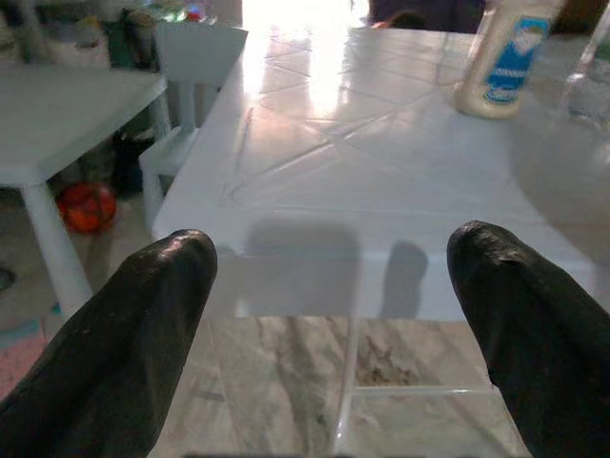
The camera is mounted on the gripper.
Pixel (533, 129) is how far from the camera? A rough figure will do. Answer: 33 centimeters
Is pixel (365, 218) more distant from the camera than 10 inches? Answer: no
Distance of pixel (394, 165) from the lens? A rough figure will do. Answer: 24 centimeters
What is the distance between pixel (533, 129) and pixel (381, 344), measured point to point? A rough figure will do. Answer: 77 centimeters
